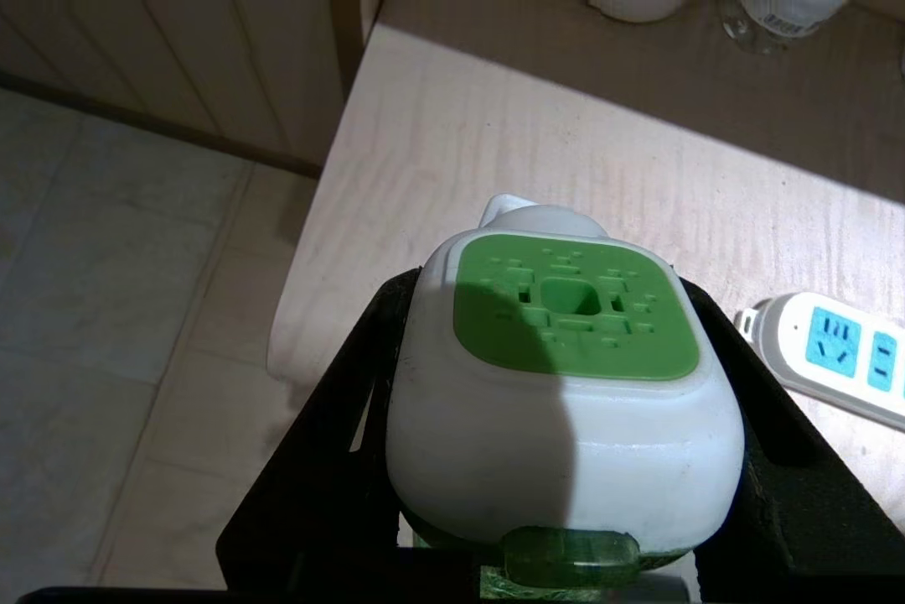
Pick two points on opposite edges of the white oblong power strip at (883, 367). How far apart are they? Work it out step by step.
True size ≈ 5.5 cm
Opposite edges: (866, 415), (899, 326)
Apparent size = √((899 − 866)² + (415 − 326)²) = 95 px
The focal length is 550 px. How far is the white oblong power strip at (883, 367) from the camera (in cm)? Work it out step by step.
Depth = focal length × true size ÷ apparent size = 550 × 5.5 ÷ 95 = 31.8 cm
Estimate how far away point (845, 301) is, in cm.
34.8
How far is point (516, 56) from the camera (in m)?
0.340
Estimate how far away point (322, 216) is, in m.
0.297
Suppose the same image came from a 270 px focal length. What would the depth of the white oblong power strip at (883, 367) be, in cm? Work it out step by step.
Depth = focal length × true size ÷ apparent size = 270 × 5.5 ÷ 95 = 15.6 cm
